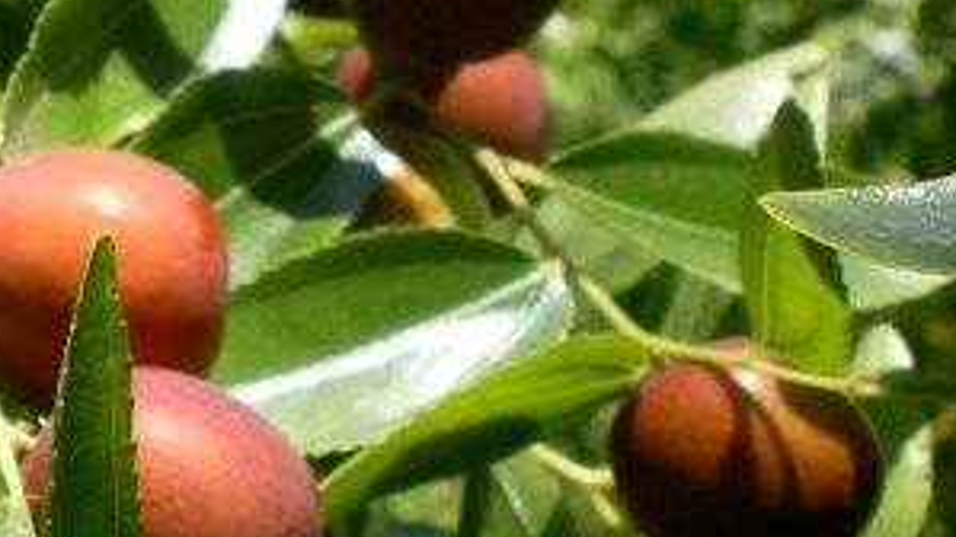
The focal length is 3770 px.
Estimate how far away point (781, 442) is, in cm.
35.7
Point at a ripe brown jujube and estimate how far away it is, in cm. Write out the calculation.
Location: (746, 474)
Endpoints: (612, 433), (868, 516)
Size in pixels = √((868 − 612)² + (516 − 433)²) = 269 px
Physical size ≈ 2.6 cm
Depth = focal length × physical size ÷ size in pixels = 3770 × 2.6 ÷ 269 = 36.4 cm
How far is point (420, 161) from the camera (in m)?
0.419
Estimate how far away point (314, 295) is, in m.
0.368
